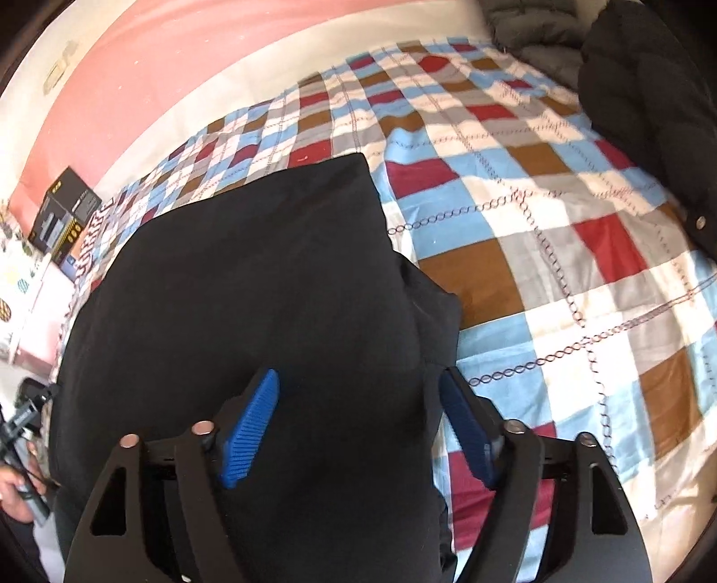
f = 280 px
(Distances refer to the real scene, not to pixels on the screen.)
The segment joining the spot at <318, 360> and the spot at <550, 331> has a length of 157 mm.
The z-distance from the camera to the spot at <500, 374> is 157 mm.
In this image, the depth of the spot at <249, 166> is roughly 429 mm.
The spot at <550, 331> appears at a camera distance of 158 mm.
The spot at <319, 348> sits 139 mm from the camera.
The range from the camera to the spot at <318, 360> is 136 mm.
